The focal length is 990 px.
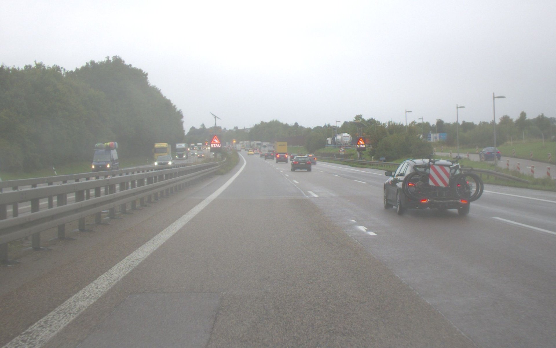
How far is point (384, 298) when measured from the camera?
422 inches

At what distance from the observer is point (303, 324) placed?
902 cm

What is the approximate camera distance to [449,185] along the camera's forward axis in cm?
2317

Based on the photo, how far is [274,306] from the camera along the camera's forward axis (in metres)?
10.2

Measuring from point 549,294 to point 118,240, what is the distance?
9109mm

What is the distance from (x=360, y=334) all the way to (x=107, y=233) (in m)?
11.8

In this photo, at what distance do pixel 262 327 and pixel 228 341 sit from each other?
2.60ft

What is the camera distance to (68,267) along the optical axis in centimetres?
1364

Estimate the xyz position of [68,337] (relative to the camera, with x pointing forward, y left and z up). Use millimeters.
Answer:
(8458, 1769, -1411)

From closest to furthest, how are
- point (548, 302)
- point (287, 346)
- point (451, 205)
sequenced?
point (287, 346), point (548, 302), point (451, 205)

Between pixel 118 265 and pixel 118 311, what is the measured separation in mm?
3962

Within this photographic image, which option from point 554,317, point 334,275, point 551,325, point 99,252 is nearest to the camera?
point 551,325

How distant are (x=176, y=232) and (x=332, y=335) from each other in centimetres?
1150

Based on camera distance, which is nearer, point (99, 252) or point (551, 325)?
point (551, 325)

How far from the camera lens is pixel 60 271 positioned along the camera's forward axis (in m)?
13.2

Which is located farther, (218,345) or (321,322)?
(321,322)

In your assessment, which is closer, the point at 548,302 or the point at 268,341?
the point at 268,341

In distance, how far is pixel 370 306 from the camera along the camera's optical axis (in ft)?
33.6

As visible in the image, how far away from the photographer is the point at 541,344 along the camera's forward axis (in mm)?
8059

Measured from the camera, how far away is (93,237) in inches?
737

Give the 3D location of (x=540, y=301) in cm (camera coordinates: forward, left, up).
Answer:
(1067, -285, -140)

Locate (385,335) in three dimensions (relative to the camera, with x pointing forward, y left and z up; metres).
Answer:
(8.58, -0.95, -1.42)

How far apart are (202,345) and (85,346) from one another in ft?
3.10
